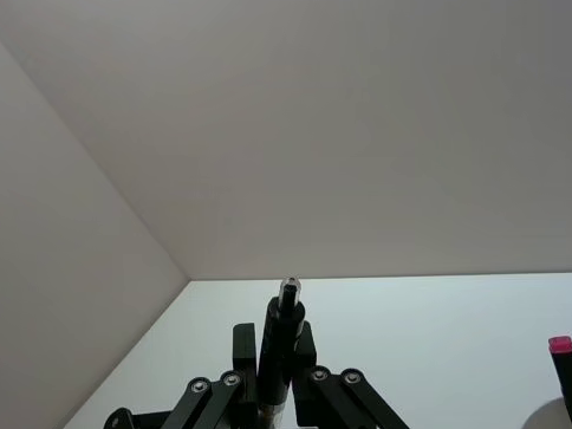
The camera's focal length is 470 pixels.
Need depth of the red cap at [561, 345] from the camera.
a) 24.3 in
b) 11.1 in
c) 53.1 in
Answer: b) 11.1 in
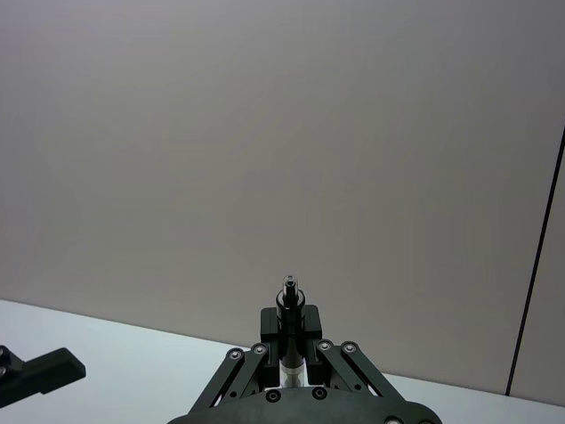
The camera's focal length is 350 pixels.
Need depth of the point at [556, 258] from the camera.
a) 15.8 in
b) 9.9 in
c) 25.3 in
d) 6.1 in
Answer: a) 15.8 in
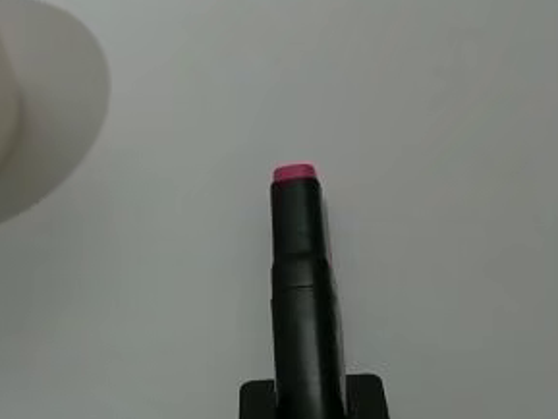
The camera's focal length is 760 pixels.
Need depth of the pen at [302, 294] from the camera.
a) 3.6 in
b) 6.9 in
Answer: b) 6.9 in
